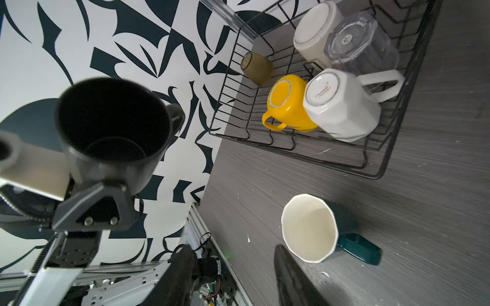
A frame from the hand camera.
the yellow mug @ (289,106) vert. offset from the gripper's centerline, wrist cam	Up 1.0 inches.
depth reading for the cream faceted mug @ (342,106)	8.5 inches.
gap fingertips the pale mug @ (315,36)	13.4 inches.
TCP correction for the cream faceted mug @ (342,106)	Right 5.2 inches; up 1.6 inches.
gripper approach distance the yellow mug @ (289,106)	9.2 inches.
the yellow mug @ (289,106) lateral displacement from the gripper axis	Right 3.5 inches.
